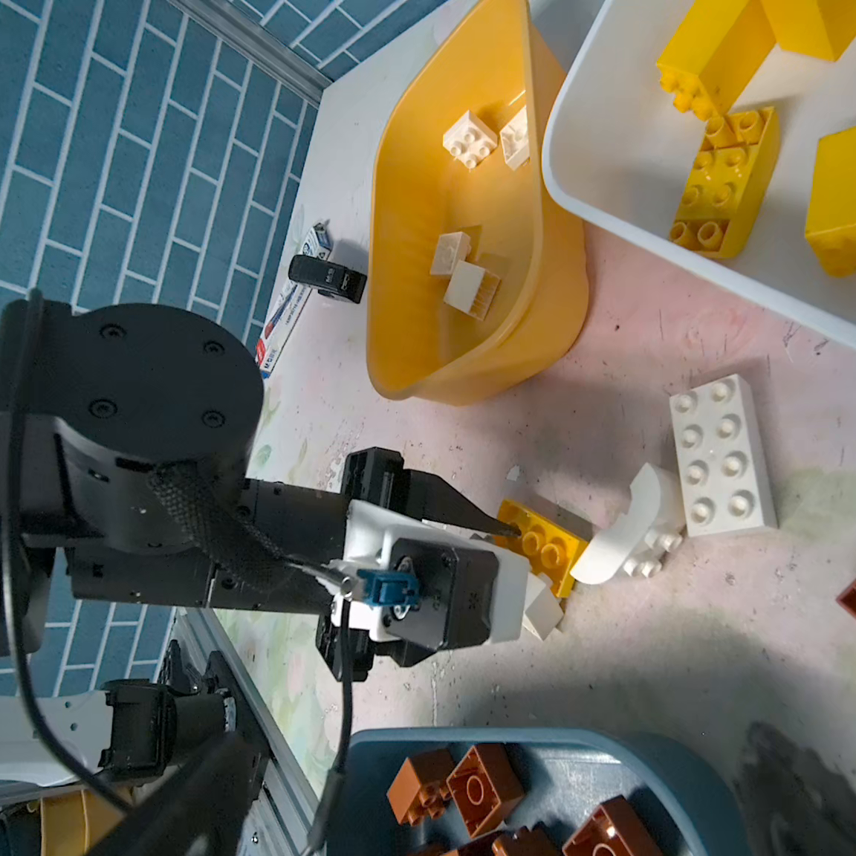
Would a rule saying the gripper must be to the right of the small white brick @ (712, 413), in the camera's view, be satisfied?
no
Because of the small white brick @ (712, 413), which side of the frame is the risky lane, left or right?
right
